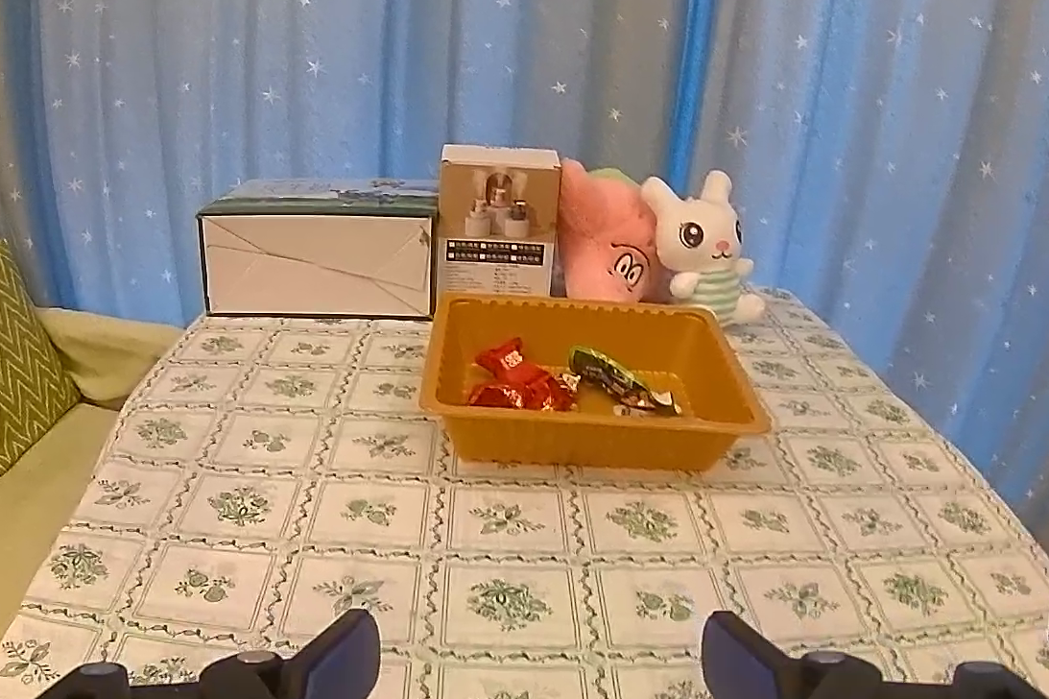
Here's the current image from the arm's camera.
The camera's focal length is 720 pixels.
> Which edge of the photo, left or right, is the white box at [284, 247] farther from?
right
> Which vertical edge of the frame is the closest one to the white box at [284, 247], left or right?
left
